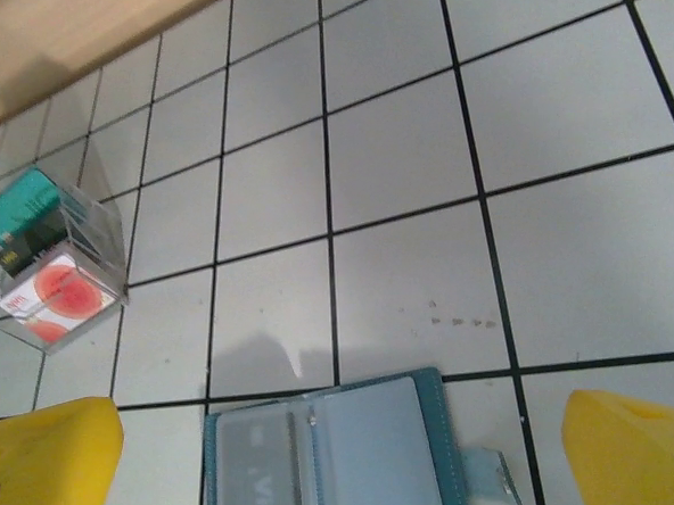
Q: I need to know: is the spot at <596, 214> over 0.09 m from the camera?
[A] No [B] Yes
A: B
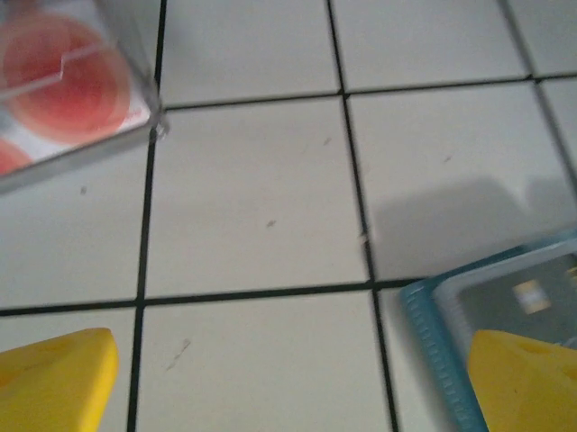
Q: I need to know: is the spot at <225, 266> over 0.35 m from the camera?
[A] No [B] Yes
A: A
